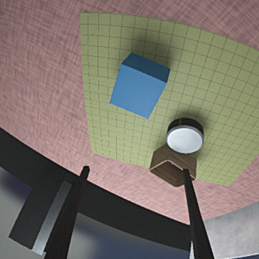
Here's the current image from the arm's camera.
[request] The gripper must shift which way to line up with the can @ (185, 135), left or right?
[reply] right
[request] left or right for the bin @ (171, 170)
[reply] right
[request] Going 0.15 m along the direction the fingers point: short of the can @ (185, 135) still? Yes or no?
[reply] yes
